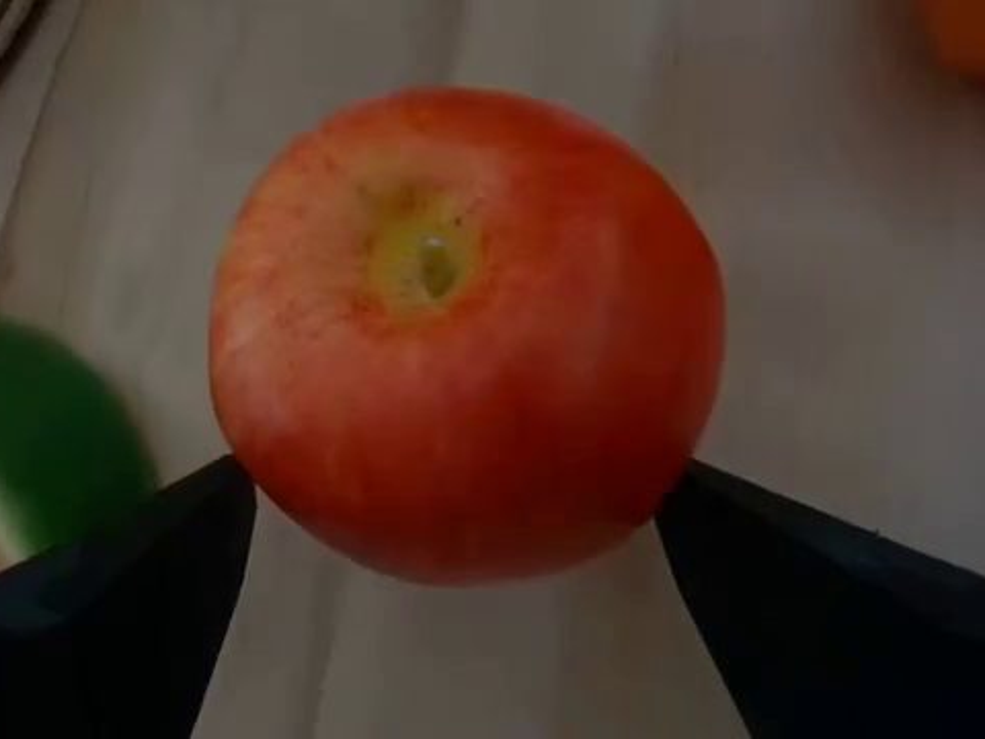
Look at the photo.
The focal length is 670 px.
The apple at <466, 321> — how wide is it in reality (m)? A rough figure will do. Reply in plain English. Around 0.07 metres, I'd say.
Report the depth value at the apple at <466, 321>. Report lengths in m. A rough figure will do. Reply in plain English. 0.08 metres.
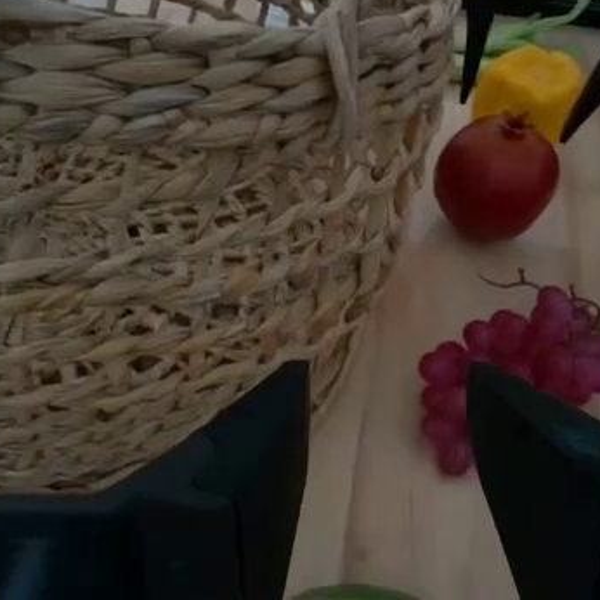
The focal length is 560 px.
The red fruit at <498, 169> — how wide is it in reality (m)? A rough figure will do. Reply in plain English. Around 0.08 metres, I'd say.
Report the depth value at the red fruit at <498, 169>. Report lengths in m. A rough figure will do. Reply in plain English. 0.36 metres.
